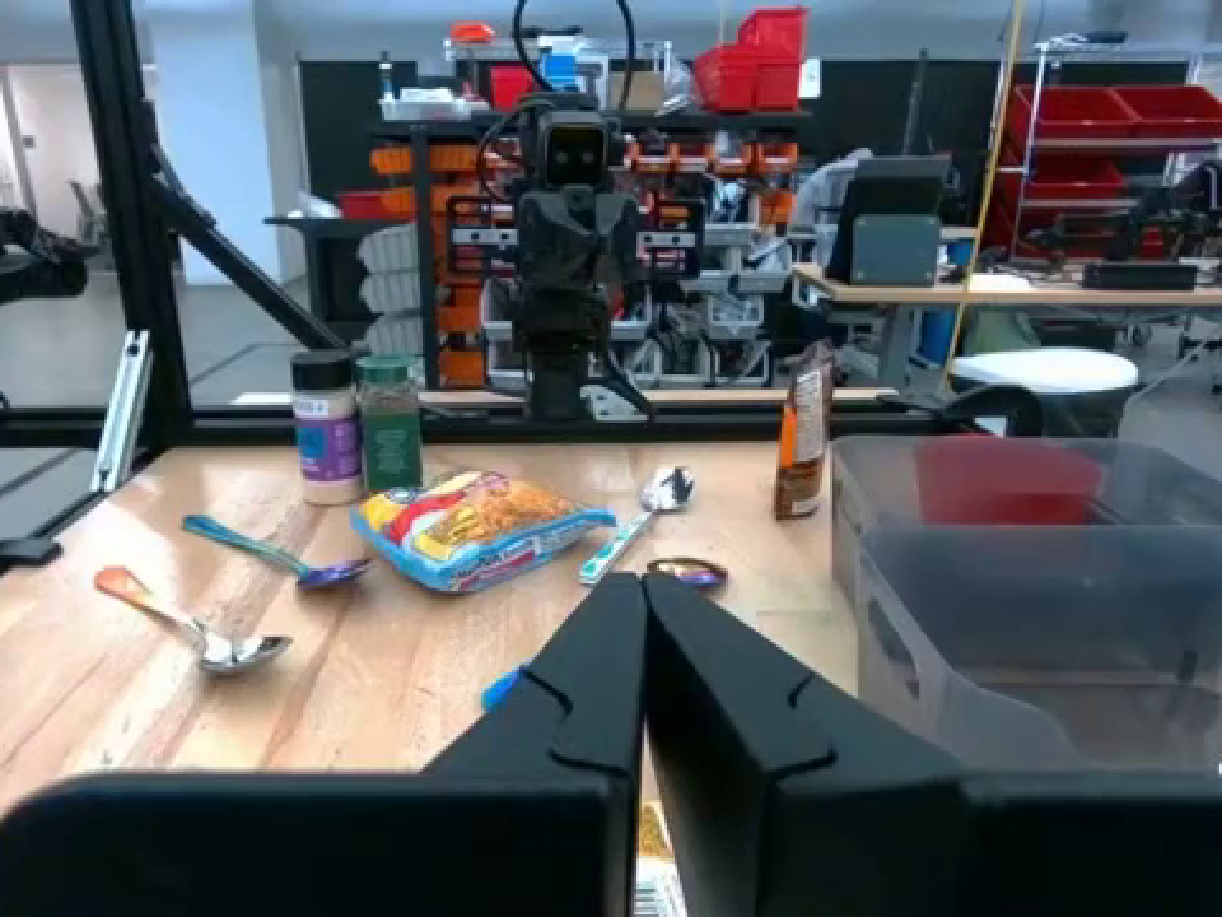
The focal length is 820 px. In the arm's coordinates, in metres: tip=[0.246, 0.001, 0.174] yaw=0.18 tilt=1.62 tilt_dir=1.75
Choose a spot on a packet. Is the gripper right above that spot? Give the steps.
Packet: pixel (469, 531)
Going straight down, the gripper lands: below the image
Error right in the image ≈ -0.065 m
Error up in the image ≈ 0.358 m
Image right, in the arm's axes = (cos(yaw), sin(yaw)) = (cos(0.18), sin(0.18)) = (0.984, 0.179)
Image up, in the arm's axes = (-sin(yaw), cos(yaw)) = (-0.179, 0.984)
Move = error right × image right + error up × image up = -0.065 × (0.984, 0.179) + 0.358 × (-0.179, 0.984) = (-0.128, 0.341) m
New position = tip + move = (0.246, 0.001) + (-0.128, 0.341) = (0.118, 0.342) m
Length of the move = √((-0.128)² + 0.341²) = 0.364 m
Lined up (within 0.02 m)? 0.364 ≥ 0.02, so no
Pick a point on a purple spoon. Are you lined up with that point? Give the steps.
Purple spoon: pixel (316, 576)
Going straight down, the gripper lands: below the image
Error right in the image ≈ -0.156 m
Error up in the image ≈ 0.349 m
Image right, in the arm's axes = (cos(yaw), sin(yaw)) = (cos(0.18), sin(0.18)) = (0.984, 0.179)
Image up, in the arm's axes = (-sin(yaw), cos(yaw)) = (-0.179, 0.984)
Move = error right × image right + error up × image up = -0.156 × (0.984, 0.179) + 0.349 × (-0.179, 0.984) = (-0.216, 0.315) m
New position = tip + move = (0.246, 0.001) + (-0.216, 0.315) = (0.030, 0.316) m
Length of the move = √((-0.216)² + 0.315²) = 0.382 m
Lined up (within 0.02 m)? 0.382 ≥ 0.02, so no
